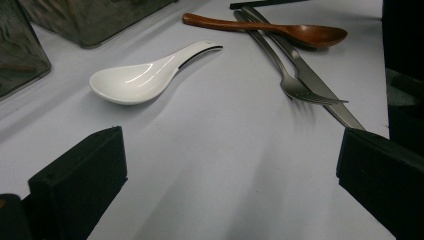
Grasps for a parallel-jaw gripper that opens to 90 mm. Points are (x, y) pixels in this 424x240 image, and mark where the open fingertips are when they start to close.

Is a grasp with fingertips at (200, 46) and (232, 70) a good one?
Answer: No

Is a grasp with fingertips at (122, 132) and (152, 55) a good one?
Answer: Yes

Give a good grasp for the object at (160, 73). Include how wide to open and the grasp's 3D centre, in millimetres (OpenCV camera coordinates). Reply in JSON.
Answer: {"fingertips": [[147, 60], [189, 88]], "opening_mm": 50, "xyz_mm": [-38, -40, 186]}

